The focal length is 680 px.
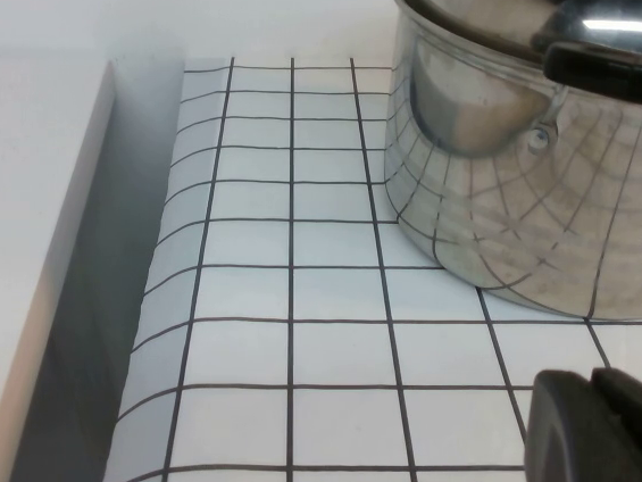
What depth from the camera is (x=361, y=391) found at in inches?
11.96

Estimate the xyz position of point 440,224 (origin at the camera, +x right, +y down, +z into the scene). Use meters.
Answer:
(0.062, -0.009, 0.356)

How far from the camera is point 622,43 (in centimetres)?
25.7

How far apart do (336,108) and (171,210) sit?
6.20 inches

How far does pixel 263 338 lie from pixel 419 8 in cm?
16.9

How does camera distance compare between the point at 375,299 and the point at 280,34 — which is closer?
the point at 375,299

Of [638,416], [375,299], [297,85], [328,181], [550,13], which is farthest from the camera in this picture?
[297,85]

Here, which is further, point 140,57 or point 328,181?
point 140,57

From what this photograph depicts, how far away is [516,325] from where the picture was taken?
336 millimetres

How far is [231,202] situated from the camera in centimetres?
41.2

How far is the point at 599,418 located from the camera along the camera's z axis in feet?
0.301

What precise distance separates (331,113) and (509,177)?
22.1 centimetres

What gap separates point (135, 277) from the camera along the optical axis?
716 mm

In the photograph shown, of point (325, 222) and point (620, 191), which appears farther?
point (325, 222)

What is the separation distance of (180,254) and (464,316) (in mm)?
156

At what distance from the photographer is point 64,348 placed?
0.635 metres

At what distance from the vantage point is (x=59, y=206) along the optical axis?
0.416 meters

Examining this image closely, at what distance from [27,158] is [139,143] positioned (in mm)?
171

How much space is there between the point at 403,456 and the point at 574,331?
11.3cm

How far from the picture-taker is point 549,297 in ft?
1.100

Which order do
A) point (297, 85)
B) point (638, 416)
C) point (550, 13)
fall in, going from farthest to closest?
point (297, 85) > point (550, 13) > point (638, 416)

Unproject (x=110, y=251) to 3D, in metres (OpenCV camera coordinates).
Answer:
(-0.212, 0.011, 0.693)

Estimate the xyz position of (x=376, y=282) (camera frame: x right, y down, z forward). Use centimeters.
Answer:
(2.9, 2.2, 35.9)
